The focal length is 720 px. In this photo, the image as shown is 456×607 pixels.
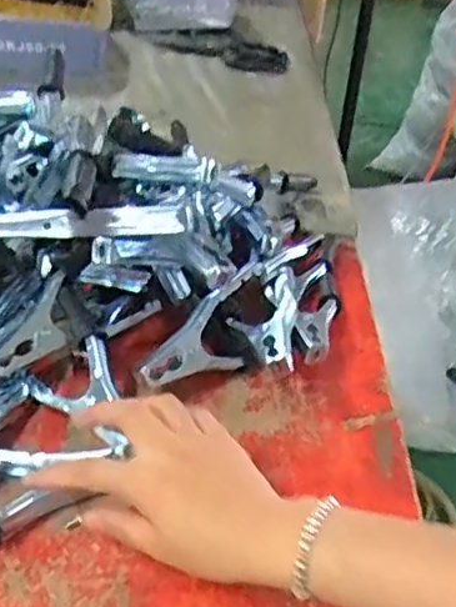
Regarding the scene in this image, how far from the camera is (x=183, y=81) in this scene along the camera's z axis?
44.98 inches

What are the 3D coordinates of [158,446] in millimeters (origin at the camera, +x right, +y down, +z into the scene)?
(-40, 81, 403)

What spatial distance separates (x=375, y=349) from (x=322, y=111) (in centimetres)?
51.8

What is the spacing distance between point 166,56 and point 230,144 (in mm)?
309

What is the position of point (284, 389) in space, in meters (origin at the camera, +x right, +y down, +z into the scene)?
(0.046, 0.070, 0.578)

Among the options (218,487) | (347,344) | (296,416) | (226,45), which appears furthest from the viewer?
(226,45)

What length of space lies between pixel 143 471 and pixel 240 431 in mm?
152

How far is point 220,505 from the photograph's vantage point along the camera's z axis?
371mm

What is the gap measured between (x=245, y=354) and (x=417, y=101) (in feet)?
8.04

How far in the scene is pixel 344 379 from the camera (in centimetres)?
60.0

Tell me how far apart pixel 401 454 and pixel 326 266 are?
23.4 cm

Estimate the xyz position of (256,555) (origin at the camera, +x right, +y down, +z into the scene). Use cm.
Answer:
(1.5, 13.0, 35.9)

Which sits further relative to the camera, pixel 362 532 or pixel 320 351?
pixel 320 351

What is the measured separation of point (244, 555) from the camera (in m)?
0.36

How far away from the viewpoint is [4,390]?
1.773 feet

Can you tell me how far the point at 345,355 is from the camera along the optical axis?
62.4 centimetres

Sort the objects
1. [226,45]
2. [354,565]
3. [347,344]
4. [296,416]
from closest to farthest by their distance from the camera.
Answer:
[354,565]
[296,416]
[347,344]
[226,45]

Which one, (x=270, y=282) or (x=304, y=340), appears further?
(x=270, y=282)

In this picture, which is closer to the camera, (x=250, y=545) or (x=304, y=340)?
(x=250, y=545)

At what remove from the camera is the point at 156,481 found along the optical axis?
38.9 centimetres

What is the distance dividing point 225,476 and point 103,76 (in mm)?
802

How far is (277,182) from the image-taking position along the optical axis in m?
0.80

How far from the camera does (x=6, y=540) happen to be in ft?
1.46
